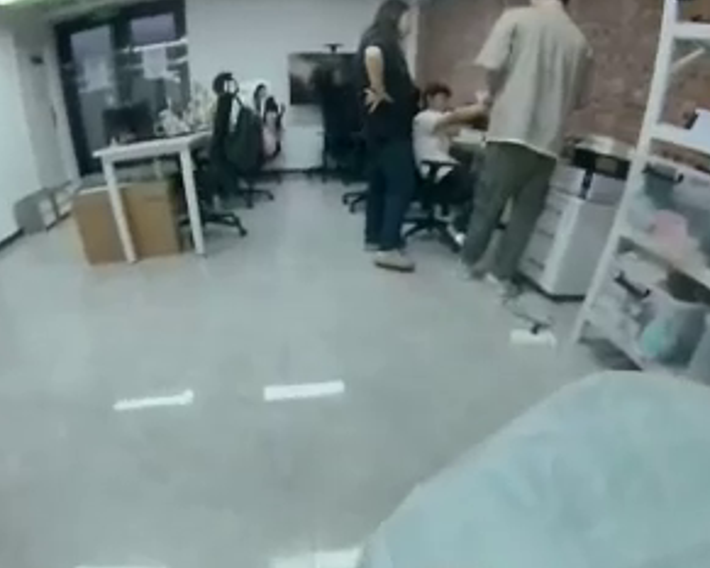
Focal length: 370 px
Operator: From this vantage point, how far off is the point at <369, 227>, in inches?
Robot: Around 98.9 in
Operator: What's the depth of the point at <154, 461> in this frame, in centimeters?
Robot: Around 88.2 cm
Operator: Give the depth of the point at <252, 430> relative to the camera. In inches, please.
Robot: Around 40.6 in
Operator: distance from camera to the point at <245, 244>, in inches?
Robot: Around 102.0 in
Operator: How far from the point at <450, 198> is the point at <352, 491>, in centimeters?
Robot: Around 227.3 cm
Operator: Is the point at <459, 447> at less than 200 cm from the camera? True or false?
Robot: True
